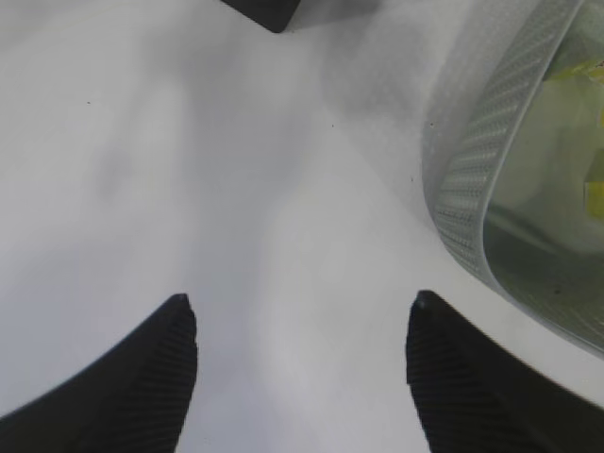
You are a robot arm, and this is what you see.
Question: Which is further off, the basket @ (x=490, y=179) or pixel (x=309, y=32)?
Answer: pixel (x=309, y=32)

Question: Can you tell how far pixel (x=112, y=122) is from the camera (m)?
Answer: 0.269 m

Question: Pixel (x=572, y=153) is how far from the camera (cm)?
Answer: 28.7 cm

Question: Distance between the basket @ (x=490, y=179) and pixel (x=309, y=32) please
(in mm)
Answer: 145 mm

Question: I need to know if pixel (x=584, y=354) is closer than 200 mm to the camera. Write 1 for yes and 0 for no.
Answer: 0

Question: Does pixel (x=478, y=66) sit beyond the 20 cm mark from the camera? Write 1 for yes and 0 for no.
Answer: 1

